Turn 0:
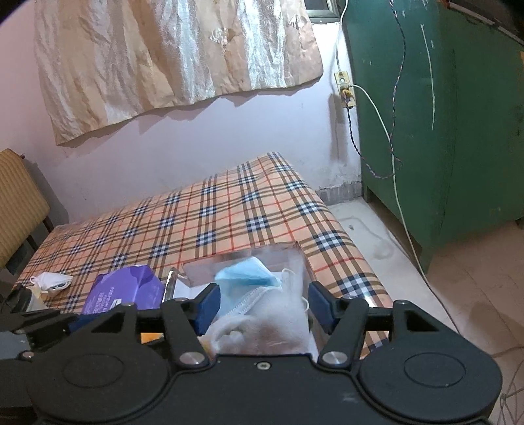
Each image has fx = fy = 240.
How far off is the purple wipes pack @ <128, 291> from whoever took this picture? 10.0 in
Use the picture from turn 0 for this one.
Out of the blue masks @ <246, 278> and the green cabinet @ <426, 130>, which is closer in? the blue masks
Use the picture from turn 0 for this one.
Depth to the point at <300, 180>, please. 21.2 in
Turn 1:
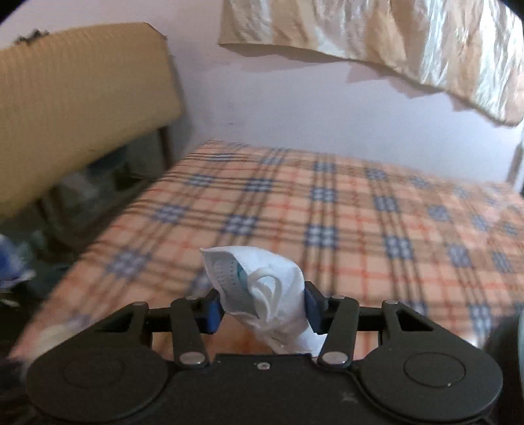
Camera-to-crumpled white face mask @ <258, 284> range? 4.3 in
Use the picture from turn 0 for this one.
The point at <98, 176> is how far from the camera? 40.0 in
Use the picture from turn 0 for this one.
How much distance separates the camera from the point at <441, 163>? 20.9 in
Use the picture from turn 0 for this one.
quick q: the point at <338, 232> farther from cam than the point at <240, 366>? yep
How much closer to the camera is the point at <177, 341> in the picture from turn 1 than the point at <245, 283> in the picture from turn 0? 8.3 in
